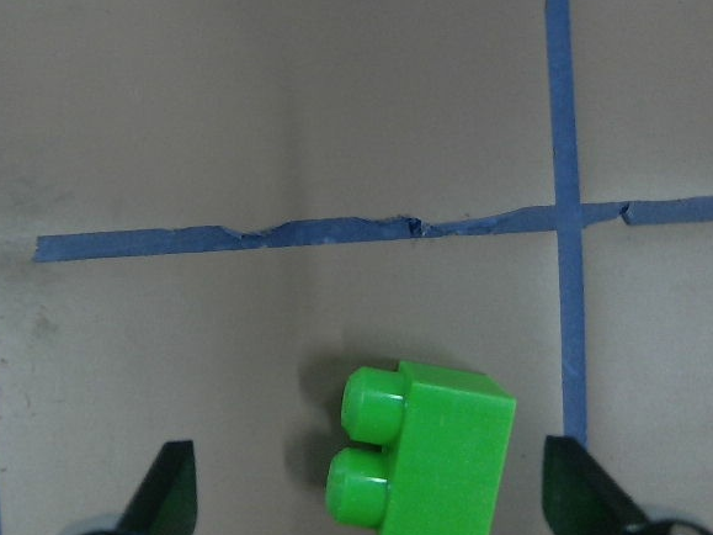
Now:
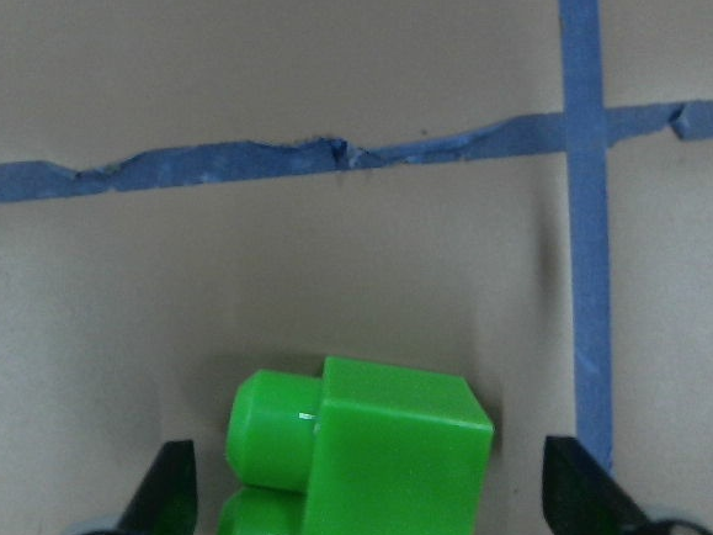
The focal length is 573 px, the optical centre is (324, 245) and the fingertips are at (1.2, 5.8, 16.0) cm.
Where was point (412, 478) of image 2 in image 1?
[464, 436]
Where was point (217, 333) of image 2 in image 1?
[327, 343]
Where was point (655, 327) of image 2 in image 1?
[614, 344]
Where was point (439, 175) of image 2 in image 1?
[477, 243]
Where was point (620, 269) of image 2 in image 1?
[590, 307]
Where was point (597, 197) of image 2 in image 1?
[576, 260]
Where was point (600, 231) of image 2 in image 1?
[578, 281]
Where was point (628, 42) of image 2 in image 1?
[595, 163]
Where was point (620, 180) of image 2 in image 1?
[590, 249]
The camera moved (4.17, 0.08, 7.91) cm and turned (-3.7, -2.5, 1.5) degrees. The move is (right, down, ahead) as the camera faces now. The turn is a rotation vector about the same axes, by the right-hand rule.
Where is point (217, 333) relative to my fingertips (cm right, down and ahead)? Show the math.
In image 1: (327, 343)
Lens distortion: small
With the camera's turn undone = (327, 343) rotated by (3.7, 2.5, -1.5) degrees = (354, 305)
Parallax in x = 354 - 217 = 137 px
Pixels from centre = 354 - 324 = 30 px
Depth = (focal length · move right - pixels from centre · move ahead) / parallax = (573 · 4.17 - 30 · 7.91) / 137 = (2389.41 - 237.3) / 137 = 2152.11 / 137 = 15.7 cm
Right of the camera = (x - centre x) · depth / focal length = (217 - 324) · 15.7 / 573 = -2.9 cm
Down from the camera = (y - centre y) · depth / focal length = (333 - 245) · 15.7 / 573 = 2.4 cm
From the fingertips = (right, down, depth) - fingertips = (-2.9, 2.4, 15.7) - (1.2, 5.8, 16.0) = (-4.1, -3.4, -0.3) cm
Between the fingers? no
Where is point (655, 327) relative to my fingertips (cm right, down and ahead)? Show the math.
In image 1: (614, 344)
Lens distortion: small
With the camera's turn undone = (614, 344) rotated by (3.7, 2.5, -1.5) degrees = (645, 300)
Parallax in y = 300 - 327 = -27 px
Pixels from centre = 300 - 245 = 55 px
Depth = (focal length · move down - pixels from centre · move ahead) / parallax = (573 · 0.08 - 55 · 7.91) / (-27) = (45.84 - 435.05) / (-27) = -389.21 / (-27) = 14.4 cm
Right of the camera = (x - centre x) · depth / focal length = (655 - 324) · 14.4 / 573 = 8.3 cm
Down from the camera = (y - centre y) · depth / focal length = (327 - 245) · 14.4 / 573 = 2.1 cm
From the fingertips = (right, down, depth) - fingertips = (8.3, 2.1, 14.4) - (1.2, 5.8, 16.0) = (7.1, -3.7, -1.6) cm
Between the fingers? no
